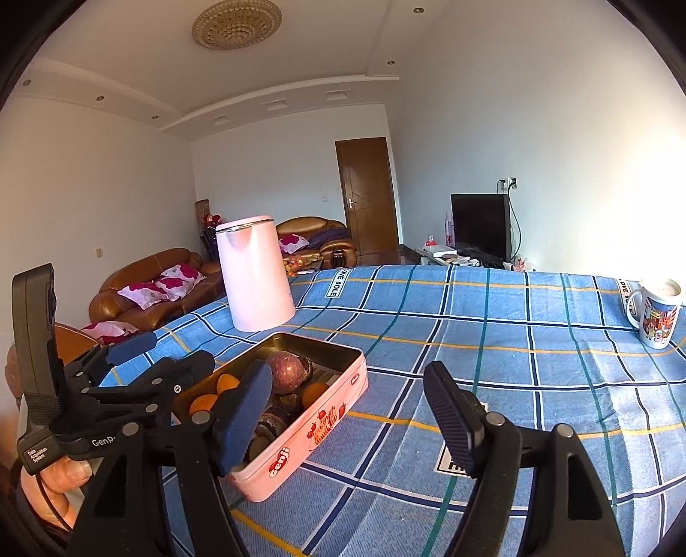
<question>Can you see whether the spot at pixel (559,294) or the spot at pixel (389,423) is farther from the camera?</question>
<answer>The spot at pixel (559,294).</answer>
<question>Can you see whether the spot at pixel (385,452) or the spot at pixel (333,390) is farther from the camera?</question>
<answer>The spot at pixel (333,390).</answer>
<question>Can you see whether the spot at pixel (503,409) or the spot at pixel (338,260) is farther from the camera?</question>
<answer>The spot at pixel (338,260).</answer>
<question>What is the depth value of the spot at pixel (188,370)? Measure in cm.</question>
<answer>13.5 cm.</answer>
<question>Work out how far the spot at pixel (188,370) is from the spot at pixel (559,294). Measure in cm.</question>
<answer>52.4 cm.</answer>
